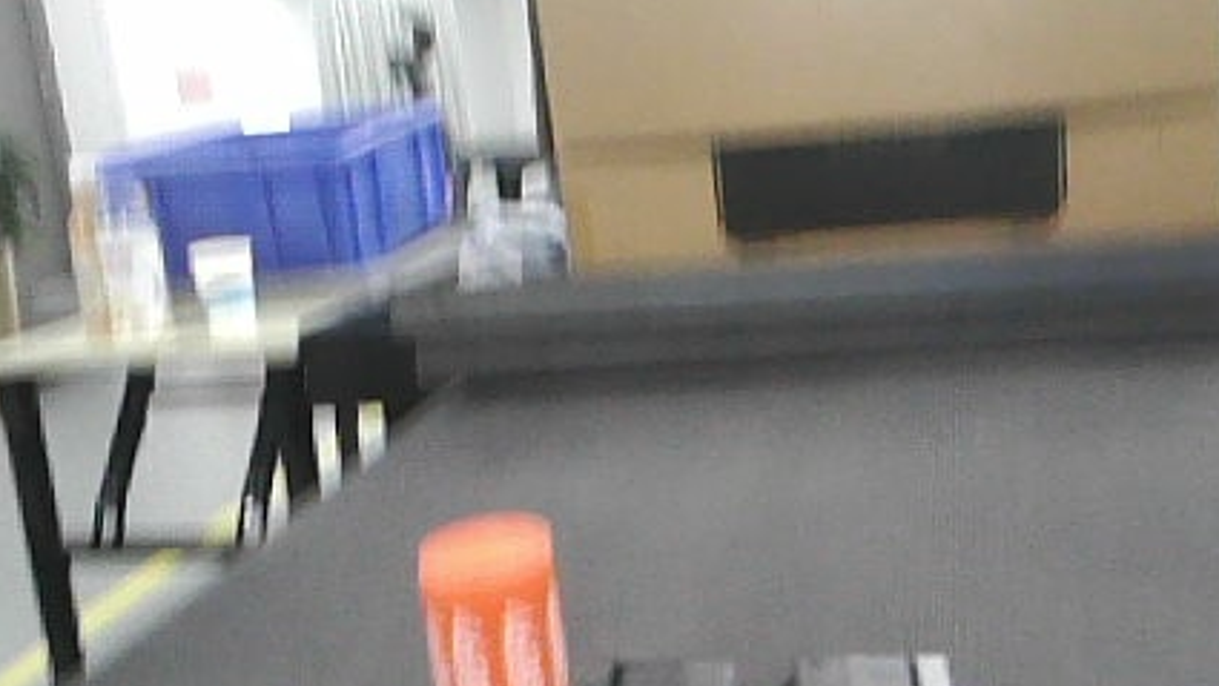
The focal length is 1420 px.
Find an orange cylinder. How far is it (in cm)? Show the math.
Pixel: (491, 652)
Edges: (432, 667), (565, 649)
Apparent size = √((565 − 432)² + (667 − 649)²) = 134 px
True size ≈ 4.4 cm
Distance = focal length × true size / apparent size = 1420 × 4.4 / 134 = 46.6 cm
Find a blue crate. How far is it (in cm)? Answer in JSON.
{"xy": [288, 190], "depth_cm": 167.7}
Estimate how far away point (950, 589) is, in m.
0.597
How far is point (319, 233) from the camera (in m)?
1.693
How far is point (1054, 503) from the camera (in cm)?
68.5
